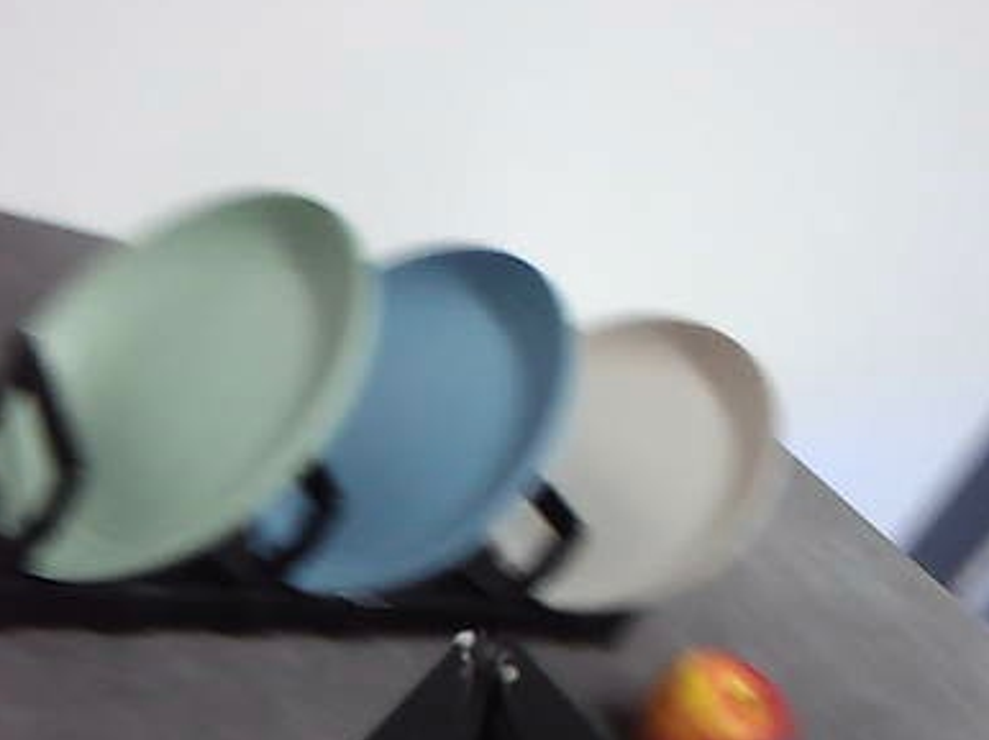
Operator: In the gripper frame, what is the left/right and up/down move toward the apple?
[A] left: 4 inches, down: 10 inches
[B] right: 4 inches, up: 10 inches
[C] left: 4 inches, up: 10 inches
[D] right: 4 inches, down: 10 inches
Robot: D
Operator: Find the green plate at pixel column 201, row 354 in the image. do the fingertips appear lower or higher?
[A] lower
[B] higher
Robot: A
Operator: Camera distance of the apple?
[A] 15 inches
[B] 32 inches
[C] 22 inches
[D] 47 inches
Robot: C
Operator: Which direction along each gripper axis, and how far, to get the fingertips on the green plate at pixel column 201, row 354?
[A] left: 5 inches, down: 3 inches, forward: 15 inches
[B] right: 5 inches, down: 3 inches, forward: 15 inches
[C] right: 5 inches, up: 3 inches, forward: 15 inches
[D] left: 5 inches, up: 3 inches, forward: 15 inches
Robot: A
